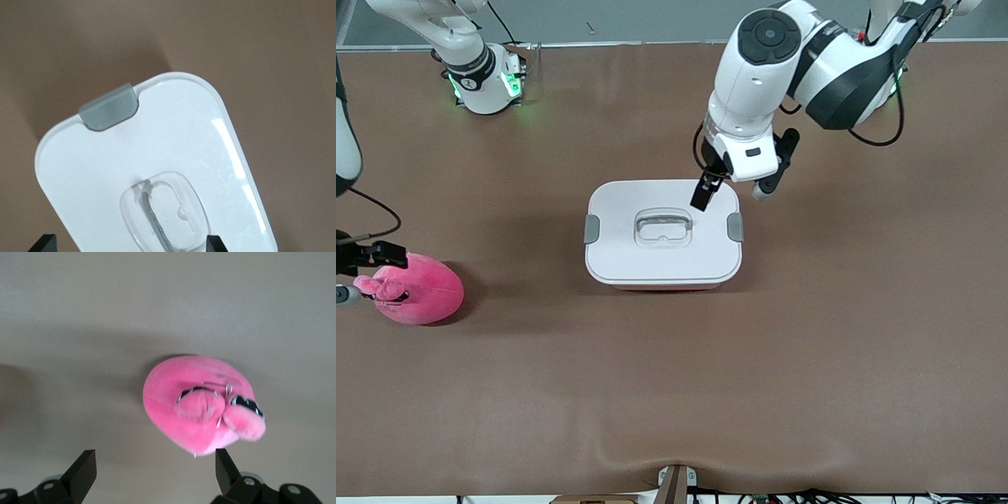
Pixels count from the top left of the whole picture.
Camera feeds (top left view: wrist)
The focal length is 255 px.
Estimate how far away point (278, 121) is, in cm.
45.0
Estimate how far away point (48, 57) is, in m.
0.402
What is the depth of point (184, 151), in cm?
29.8
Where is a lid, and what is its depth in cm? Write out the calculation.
Location: (93, 176)
Opposite edges: (70, 234), (247, 163)
Size in pixels = sqrt((247 - 70)^2 + (234 - 163)^2) = 191 px
True size: about 23.8 cm
Distance = focal length * true size / size in pixels = 255 * 23.8 / 191 = 31.8 cm
